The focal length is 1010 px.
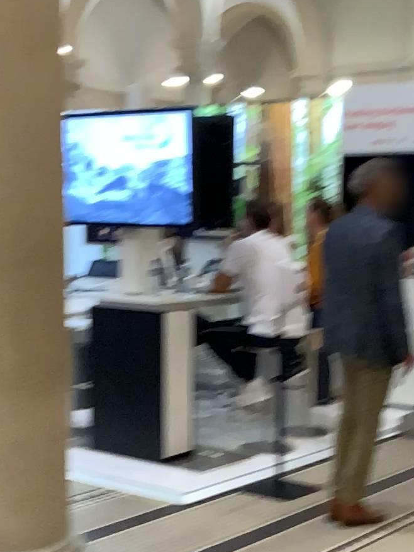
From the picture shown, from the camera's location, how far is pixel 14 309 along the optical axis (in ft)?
11.9

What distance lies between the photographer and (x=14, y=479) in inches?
144

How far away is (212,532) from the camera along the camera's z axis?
4.71 m

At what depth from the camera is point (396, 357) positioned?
475 cm

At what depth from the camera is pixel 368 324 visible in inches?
185

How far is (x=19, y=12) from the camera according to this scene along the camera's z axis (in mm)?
3570

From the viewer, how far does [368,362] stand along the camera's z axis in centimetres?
473

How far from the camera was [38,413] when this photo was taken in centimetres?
372

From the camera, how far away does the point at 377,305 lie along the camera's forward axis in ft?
15.5
